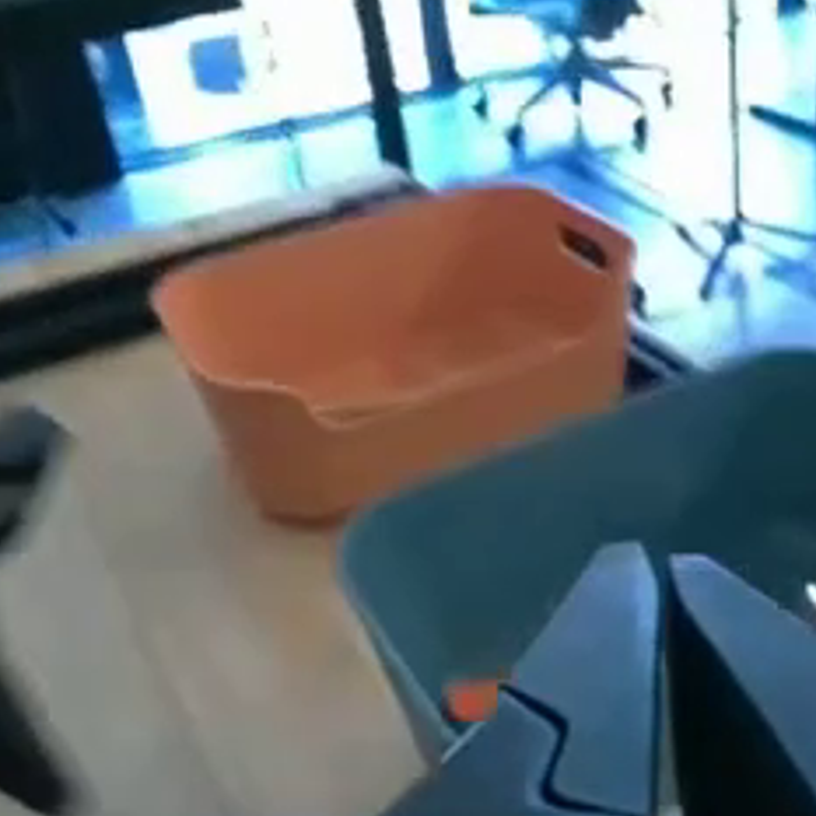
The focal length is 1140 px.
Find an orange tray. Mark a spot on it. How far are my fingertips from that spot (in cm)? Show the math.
Where the fingertips would meet: at (686, 592), depth ≈ 10.9 cm
Orange tray: at (393, 341), depth ≈ 60.4 cm
Forward = object depth − fingertip depth = 60.4 − 10.9 = 49.5 cm
Right of the fingertips ≈ -10.7 cm
Down from the fingertips ≈ -4.9 cm
Distance = √(forward² + right² + down²) = √(49.5² + (-10.7)² + (-4.9)²) = 50.9 cm
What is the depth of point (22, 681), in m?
0.421
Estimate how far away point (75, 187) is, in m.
3.241
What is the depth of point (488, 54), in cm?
360.8
